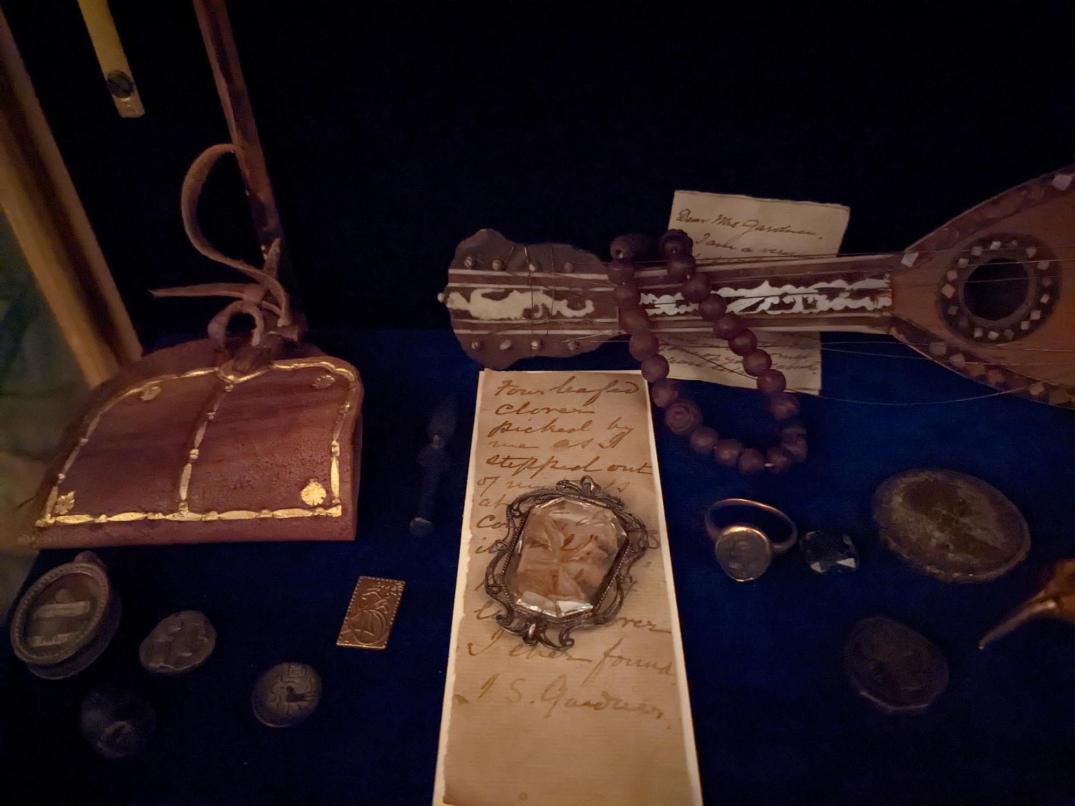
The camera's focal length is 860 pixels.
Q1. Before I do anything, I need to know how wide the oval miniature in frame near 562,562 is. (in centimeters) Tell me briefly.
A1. Somewhere near 4.6 centimetres.

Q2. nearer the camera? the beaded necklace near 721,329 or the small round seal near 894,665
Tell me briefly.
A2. That would be the small round seal.

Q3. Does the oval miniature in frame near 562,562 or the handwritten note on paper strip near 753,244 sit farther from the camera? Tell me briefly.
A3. That's the handwritten note on paper strip.

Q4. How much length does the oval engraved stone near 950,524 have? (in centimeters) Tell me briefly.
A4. close to 4.7 centimetres

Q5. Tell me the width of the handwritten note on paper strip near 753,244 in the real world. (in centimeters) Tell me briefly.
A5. That'd be about 6.0 centimetres.

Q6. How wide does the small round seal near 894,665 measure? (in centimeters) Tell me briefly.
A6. I'd put it at 2.8 centimetres.

